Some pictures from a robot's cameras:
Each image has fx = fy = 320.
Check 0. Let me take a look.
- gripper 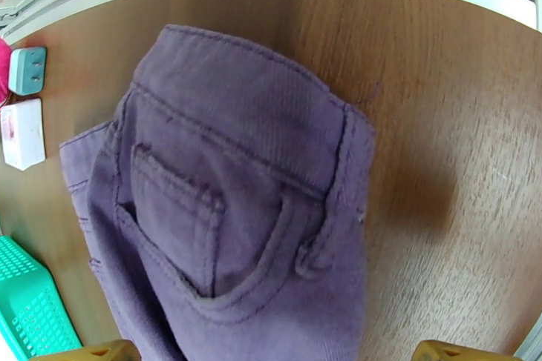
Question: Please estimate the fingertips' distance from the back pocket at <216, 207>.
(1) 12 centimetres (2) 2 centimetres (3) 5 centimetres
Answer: 3

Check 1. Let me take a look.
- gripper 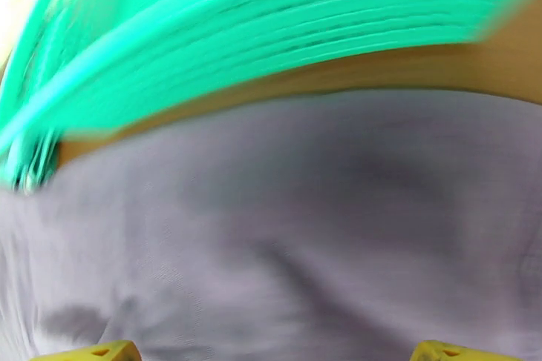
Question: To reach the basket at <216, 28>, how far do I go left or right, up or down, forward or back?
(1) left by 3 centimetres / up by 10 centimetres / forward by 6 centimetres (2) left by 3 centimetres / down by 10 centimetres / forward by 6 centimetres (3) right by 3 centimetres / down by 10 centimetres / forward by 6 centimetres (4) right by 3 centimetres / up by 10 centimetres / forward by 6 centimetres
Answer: 1

